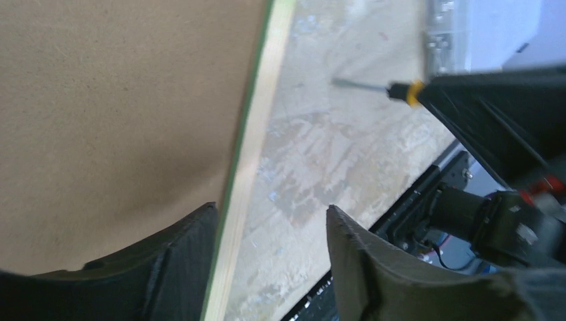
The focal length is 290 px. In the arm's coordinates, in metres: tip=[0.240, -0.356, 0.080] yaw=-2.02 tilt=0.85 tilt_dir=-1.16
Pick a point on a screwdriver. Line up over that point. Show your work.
Screwdriver: at (402, 91)
Going straight down, the gripper lands at: (227, 184)
Gap right in the image ~ 0.107 m
Gap up in the image ~ 0.062 m
Image right, in the arm's axes = (cos(yaw), sin(yaw)) = (cos(-2.02), sin(-2.02)) = (-0.434, -0.901)
Image up, in the arm's axes = (-sin(yaw), cos(yaw)) = (0.901, -0.434)
Move = gap right * image right + gap up * image up = 0.107 * (-0.434, -0.901) + 0.062 * (0.901, -0.434) = (0.009, -0.123) m
Target = tip + move = (0.240, -0.356) + (0.009, -0.123) = (0.249, -0.479) m
Length of the move = sqrt(0.009**2 + (-0.123)**2) = 0.123 m
Already lined up (within 0.02 m)? 0.123 >= 0.02, so no
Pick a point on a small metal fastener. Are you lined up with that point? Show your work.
Small metal fastener: at (466, 173)
Going straight down, the gripper lands at: (227, 184)
Gap right in the image ~ 0.409 m
Gap up in the image ~ -0.059 m (as if seen from straight overhead; perspective puts the point's pixel above the landing spot)
Image right, in the arm's axes = (cos(yaw), sin(yaw)) = (cos(-2.02), sin(-2.02)) = (-0.434, -0.901)
Image up, in the arm's axes = (-sin(yaw), cos(yaw)) = (0.901, -0.434)
Move = gap right * image right + gap up * image up = 0.409 * (-0.434, -0.901) + (-0.059) * (0.901, -0.434) = (-0.231, -0.343) m
Target = tip + move = (0.240, -0.356) + (-0.231, -0.343) = (0.009, -0.699) m
Length of the move = sqrt((-0.231)**2 + (-0.343)**2) = 0.414 m
Lined up (within 0.02 m)? 0.414 >= 0.02, so no
